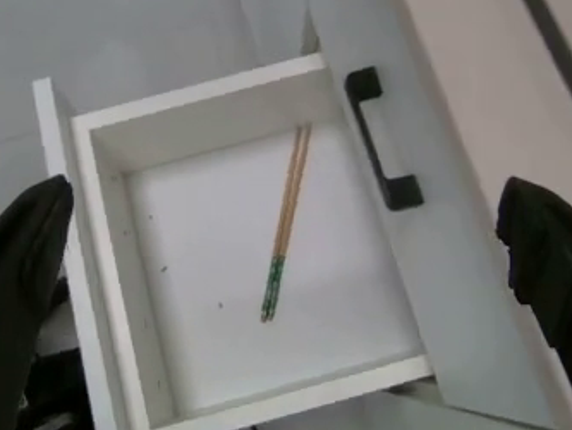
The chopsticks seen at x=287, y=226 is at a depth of 66.9 cm.
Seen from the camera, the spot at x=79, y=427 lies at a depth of 79.7 cm.
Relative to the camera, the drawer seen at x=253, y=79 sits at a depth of 57.5 cm.
